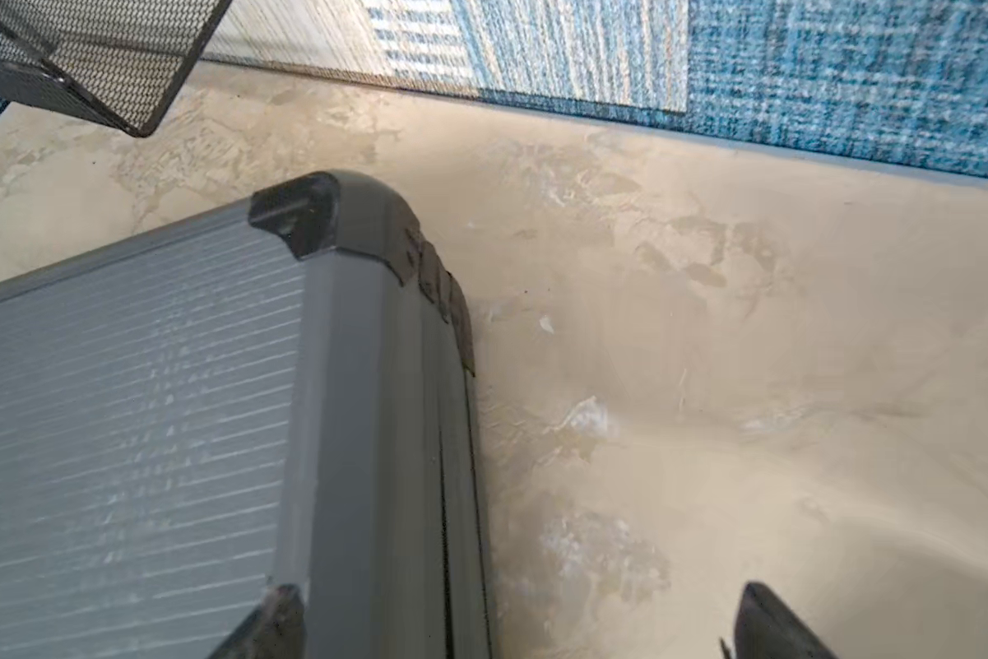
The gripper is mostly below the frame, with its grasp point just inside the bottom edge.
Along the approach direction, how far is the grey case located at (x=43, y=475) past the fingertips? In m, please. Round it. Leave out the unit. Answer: 0.08
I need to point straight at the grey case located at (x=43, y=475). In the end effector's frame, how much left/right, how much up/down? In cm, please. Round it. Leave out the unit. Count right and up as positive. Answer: (-16, -4)
